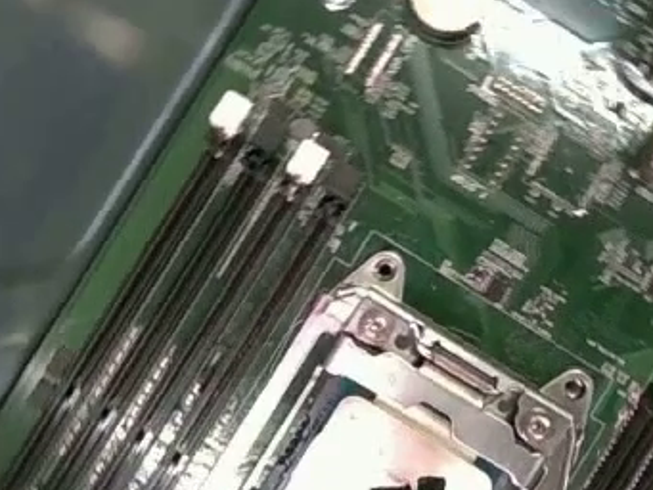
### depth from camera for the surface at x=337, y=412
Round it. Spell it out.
Seven inches.

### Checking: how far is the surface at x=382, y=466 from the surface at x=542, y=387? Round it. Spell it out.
Two inches.

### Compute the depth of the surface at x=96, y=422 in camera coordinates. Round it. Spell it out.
Eight inches.

